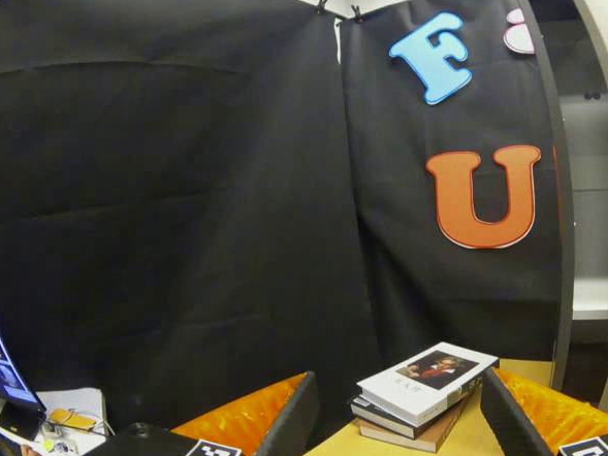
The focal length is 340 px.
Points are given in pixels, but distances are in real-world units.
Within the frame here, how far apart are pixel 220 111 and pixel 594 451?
2.852 feet

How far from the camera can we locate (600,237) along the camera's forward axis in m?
0.435

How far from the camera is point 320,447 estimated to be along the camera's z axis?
1.663ft

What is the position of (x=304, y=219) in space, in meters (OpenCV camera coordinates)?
(-0.001, -0.026, 0.885)

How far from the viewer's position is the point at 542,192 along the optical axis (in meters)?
0.647

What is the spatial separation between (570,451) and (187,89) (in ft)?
2.880

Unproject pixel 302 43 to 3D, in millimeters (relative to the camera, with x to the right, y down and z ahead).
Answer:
(-48, -625, 864)

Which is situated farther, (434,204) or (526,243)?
(434,204)

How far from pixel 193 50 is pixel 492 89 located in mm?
813

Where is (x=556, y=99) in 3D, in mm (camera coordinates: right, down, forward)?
(270, -173, 263)

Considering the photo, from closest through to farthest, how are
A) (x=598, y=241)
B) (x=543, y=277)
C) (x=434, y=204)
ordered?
(x=598, y=241), (x=543, y=277), (x=434, y=204)

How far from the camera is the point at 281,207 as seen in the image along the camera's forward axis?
85.3cm

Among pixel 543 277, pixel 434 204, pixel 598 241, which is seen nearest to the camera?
pixel 598 241

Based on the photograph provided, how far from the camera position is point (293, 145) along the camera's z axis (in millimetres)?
867

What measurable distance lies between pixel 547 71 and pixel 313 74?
74.1 cm

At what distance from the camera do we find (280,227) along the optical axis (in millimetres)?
854

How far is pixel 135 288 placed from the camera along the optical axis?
66.9 cm

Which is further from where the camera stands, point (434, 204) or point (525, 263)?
point (434, 204)

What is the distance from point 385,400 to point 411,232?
0.564m

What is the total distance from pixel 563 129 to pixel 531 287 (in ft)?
1.913

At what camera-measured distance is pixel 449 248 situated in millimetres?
837

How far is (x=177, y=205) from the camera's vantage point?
72.4cm

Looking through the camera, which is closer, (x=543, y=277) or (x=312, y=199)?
(x=543, y=277)
